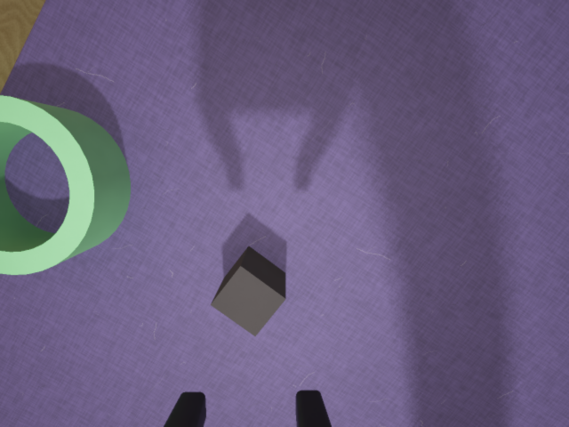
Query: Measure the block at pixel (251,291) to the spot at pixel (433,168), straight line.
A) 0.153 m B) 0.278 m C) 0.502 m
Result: A
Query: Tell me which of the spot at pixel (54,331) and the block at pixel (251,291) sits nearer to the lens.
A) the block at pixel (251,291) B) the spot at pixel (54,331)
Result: A
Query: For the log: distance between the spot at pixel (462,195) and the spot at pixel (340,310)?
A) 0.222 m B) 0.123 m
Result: B
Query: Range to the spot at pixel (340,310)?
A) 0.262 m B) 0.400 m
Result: A
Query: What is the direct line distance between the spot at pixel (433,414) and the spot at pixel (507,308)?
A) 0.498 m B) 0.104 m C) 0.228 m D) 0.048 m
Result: B
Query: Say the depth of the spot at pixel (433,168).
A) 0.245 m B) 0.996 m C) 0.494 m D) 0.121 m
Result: A
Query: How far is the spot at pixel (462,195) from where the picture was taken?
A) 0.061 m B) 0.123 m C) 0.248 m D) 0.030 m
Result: C
